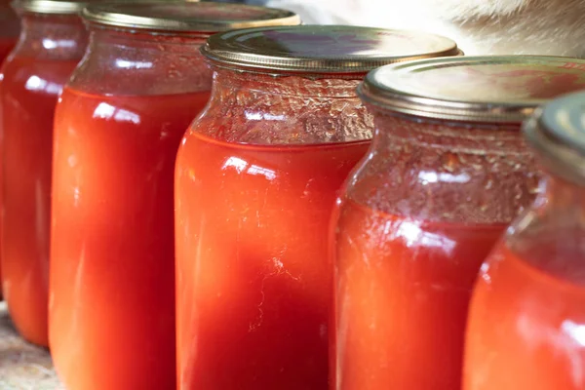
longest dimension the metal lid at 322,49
around 9 cm
